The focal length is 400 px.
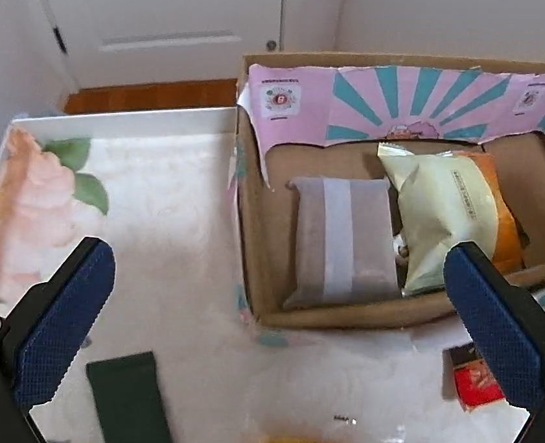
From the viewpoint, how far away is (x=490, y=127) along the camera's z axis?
1.023 ft

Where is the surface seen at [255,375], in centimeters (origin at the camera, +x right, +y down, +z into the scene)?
(-1.2, 10.7, 26.1)

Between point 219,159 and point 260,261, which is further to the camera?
point 219,159

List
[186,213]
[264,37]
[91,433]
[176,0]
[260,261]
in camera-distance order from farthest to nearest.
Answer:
1. [264,37]
2. [176,0]
3. [186,213]
4. [91,433]
5. [260,261]

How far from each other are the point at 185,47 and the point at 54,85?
0.503 metres

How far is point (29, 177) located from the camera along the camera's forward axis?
0.315 meters

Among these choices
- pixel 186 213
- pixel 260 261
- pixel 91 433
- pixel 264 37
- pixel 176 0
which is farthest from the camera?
pixel 264 37

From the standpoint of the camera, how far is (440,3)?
53.7cm

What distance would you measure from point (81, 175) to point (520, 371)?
1.120 feet

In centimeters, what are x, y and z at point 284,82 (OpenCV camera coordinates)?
(0.8, -9.5, 26.4)

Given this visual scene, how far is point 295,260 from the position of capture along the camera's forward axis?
11.32 inches

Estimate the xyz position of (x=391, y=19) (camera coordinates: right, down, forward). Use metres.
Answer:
(0.260, -0.427, 0.755)

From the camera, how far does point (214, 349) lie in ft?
0.881

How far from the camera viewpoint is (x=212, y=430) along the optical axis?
24.3 cm

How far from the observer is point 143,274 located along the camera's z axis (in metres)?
0.290

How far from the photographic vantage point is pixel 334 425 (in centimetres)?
24.5

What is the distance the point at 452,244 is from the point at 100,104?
1.341m

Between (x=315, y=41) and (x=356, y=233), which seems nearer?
(x=356, y=233)

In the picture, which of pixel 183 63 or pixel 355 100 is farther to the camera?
pixel 183 63

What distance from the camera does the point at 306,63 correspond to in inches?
9.86

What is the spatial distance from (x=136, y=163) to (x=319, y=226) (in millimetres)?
168

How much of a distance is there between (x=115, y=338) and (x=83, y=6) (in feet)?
3.660
